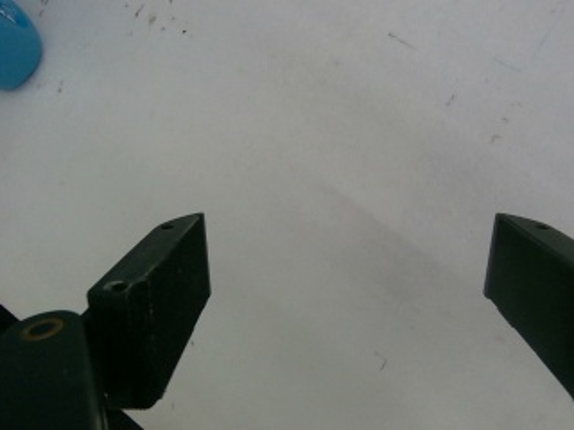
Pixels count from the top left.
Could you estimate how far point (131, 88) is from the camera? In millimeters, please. 223 mm.
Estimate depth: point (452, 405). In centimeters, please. 16.6 cm.
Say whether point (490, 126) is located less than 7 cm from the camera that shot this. No.
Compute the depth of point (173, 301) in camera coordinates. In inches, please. 3.2 in.
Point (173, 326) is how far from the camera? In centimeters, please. 8.0 cm.
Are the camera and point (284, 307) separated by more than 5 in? Yes.
